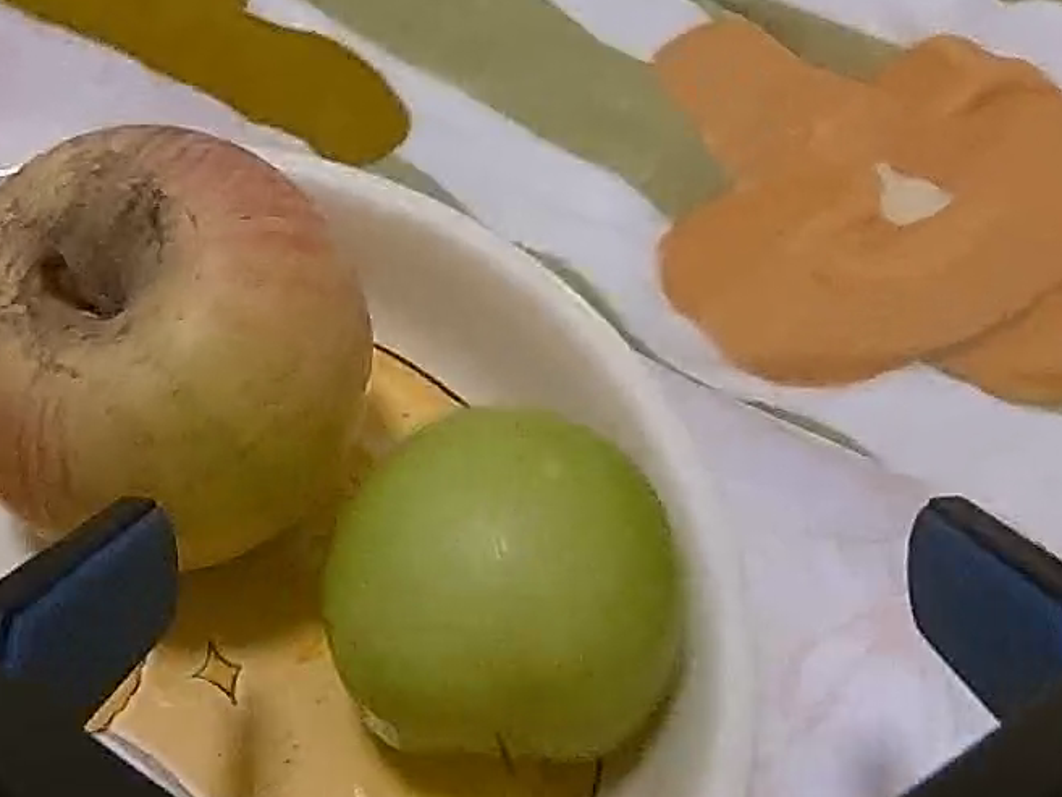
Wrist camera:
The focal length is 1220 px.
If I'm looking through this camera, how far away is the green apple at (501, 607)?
It's roughly 16.2cm from the lens.
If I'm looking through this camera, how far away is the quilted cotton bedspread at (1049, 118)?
It's roughly 58.6cm from the lens.
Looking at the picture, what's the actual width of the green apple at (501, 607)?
Best guess: 5.3cm.
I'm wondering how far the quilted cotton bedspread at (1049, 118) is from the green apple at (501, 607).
It comes to 51.6cm.
